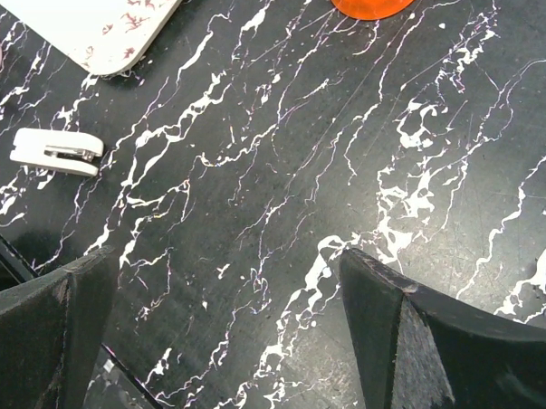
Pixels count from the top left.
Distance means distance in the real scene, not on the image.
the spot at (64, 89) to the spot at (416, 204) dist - 394 mm
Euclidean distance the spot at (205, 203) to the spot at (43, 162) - 178 mm
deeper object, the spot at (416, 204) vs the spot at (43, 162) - the spot at (43, 162)
